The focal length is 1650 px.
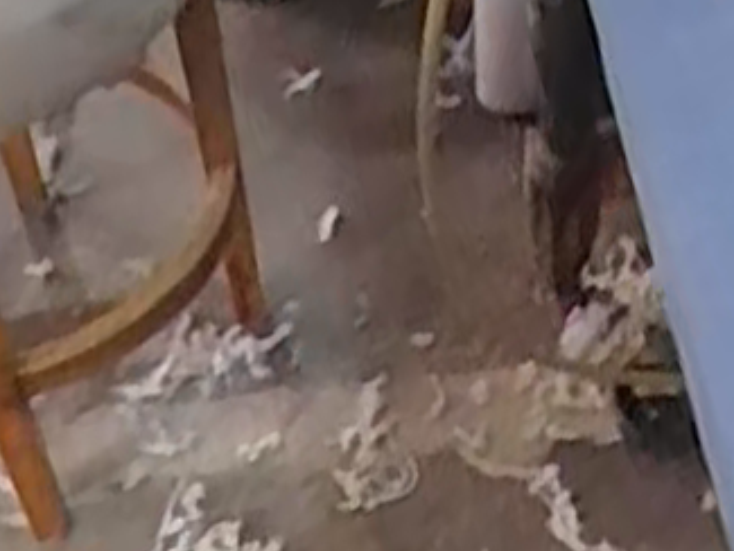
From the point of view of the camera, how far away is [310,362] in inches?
62.83

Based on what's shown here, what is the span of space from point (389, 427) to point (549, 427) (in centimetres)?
15.1

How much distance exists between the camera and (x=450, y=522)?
1.50m

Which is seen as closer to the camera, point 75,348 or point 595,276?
point 75,348

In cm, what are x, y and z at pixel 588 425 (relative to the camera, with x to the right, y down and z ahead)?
(20.6, 14.0, 153.3)

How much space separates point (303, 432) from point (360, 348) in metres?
0.12

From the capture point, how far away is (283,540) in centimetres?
149.2

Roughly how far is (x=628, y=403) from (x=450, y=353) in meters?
0.19

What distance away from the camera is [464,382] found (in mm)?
1582

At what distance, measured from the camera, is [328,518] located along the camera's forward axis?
1504 mm

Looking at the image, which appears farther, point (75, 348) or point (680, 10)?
point (75, 348)

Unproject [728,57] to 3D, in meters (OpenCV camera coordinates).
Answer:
(0.158, -0.095, 0.717)

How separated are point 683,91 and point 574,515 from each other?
0.85 meters

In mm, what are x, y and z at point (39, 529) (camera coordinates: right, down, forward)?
(-303, 235, 1535)

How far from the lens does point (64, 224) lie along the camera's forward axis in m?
1.69

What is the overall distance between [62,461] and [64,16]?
568mm

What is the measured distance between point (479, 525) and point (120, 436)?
1.118 ft

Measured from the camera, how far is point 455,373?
62.68 inches

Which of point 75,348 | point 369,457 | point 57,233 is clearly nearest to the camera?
point 75,348

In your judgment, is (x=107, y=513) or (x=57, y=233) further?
(x=57, y=233)

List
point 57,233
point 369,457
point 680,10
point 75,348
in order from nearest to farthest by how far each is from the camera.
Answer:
point 680,10 → point 75,348 → point 369,457 → point 57,233

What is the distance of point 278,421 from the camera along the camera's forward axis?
5.138 feet

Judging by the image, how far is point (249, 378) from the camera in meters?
1.58
